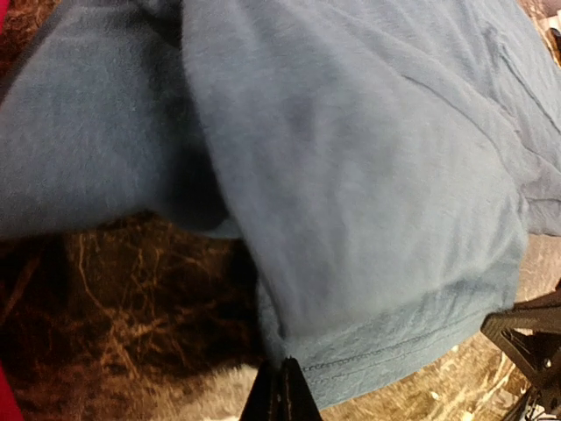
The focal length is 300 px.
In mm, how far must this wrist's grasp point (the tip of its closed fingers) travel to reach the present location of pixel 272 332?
16

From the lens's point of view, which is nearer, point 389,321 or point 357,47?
point 357,47

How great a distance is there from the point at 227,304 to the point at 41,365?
0.072 metres

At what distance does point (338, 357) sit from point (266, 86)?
4.24 inches

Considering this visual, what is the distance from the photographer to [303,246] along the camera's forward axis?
0.096m

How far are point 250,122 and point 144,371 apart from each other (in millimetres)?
90

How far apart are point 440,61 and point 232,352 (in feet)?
0.544

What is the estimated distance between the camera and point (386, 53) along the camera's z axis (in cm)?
10.2

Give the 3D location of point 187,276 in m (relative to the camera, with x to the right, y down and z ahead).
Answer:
(-0.028, 0.021, 0.093)

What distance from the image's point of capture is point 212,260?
0.315ft

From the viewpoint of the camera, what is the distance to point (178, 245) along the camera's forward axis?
9.1 centimetres

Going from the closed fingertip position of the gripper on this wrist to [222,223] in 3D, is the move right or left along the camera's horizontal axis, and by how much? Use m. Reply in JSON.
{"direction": "left", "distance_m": 0.018}

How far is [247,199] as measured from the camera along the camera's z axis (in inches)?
3.40

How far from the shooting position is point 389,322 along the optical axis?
0.126 meters

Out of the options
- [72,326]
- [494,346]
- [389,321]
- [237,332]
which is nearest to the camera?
[72,326]

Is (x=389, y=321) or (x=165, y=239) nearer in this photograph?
(x=165, y=239)

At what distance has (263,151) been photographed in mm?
87

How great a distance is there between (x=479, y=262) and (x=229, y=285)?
146 millimetres

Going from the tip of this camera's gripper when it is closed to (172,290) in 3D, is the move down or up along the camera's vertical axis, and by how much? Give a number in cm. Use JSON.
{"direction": "up", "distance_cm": 2.9}

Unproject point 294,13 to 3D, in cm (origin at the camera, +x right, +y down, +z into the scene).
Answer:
(0.7, -6.4, 8.3)

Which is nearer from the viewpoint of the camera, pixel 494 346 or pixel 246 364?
pixel 246 364

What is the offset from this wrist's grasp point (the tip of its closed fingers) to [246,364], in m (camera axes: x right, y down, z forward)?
(-0.012, 0.004, 0.011)

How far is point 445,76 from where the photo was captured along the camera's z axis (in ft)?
0.375

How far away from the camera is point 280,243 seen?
0.303 ft

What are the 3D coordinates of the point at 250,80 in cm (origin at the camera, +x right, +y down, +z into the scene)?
(-0.7, -3.8, 8.1)

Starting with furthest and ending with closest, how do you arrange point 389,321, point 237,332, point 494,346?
point 494,346 → point 389,321 → point 237,332
